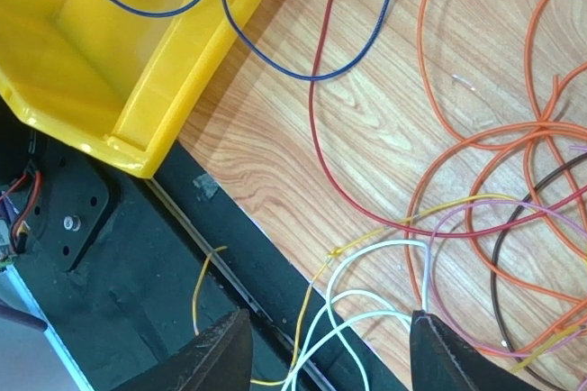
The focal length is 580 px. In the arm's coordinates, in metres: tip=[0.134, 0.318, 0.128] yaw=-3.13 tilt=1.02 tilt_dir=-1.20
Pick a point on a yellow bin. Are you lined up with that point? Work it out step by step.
Yellow bin: pixel (99, 70)
Spot straight below the gripper: (464, 307)
Error right in the image ≈ -0.228 m
Error up in the image ≈ 0.145 m
Image right, in the arm's axes = (cos(yaw), sin(yaw)) = (cos(-3.13), sin(-3.13)) = (-1.000, -0.012)
Image up, in the arm's axes = (-sin(yaw), cos(yaw)) = (0.012, -1.000)
Move = error right * image right + error up * image up = -0.228 * (-1.000, -0.012) + 0.145 * (0.012, -1.000) = (0.230, -0.142) m
Target = tip + move = (0.134, 0.318) + (0.230, -0.142) = (0.364, 0.176) m
Length of the move = sqrt(0.230^2 + (-0.142)^2) = 0.270 m
Lined up (within 0.02 m)? 0.270 >= 0.02, so no
